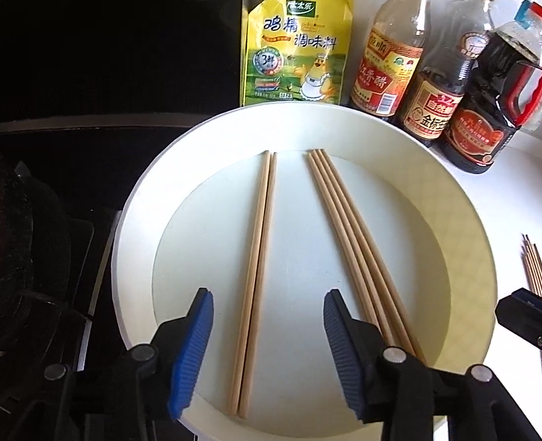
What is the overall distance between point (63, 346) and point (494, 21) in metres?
0.56

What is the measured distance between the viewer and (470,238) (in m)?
0.23

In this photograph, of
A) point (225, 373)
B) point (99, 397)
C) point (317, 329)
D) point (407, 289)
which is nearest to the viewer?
point (99, 397)

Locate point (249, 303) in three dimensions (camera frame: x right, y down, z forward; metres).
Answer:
(-0.016, 0.061, 0.218)

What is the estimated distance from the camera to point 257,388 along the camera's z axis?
0.624 feet

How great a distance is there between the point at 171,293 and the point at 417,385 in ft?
0.65

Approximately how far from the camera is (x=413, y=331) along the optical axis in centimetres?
21.6

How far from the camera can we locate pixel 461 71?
0.892 ft

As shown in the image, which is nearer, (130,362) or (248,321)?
(130,362)

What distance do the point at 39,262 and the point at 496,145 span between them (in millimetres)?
516

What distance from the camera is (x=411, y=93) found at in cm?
33.0

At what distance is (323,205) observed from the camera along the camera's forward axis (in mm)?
277

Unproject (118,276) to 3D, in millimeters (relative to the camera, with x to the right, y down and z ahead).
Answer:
(-93, 34, 167)

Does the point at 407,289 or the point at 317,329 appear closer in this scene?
the point at 317,329

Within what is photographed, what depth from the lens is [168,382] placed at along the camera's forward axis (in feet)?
0.23

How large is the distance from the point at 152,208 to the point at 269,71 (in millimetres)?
226

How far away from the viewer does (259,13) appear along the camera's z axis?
291mm

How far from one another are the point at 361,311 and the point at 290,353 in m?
0.07

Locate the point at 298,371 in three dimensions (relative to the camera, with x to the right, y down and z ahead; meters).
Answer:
(0.020, 0.108, 0.200)

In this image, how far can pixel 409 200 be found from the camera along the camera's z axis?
290 mm

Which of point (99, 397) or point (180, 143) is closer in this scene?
point (99, 397)

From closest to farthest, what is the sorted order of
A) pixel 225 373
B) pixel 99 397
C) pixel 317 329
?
pixel 99 397
pixel 225 373
pixel 317 329

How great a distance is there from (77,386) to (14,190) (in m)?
0.20
